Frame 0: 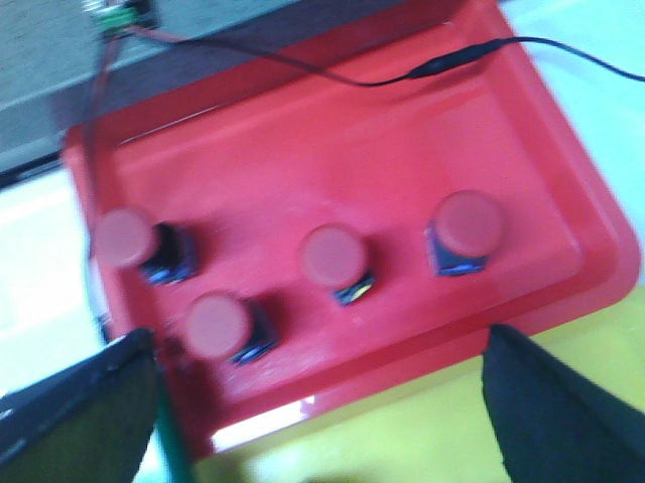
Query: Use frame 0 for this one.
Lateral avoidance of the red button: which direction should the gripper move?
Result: left
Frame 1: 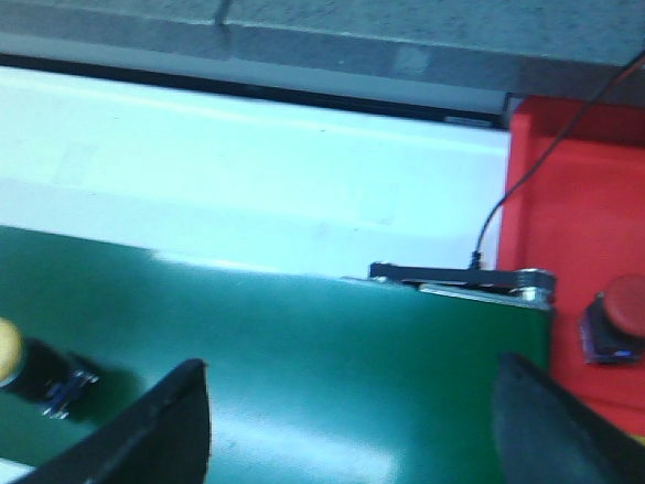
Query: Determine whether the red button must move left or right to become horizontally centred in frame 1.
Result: left
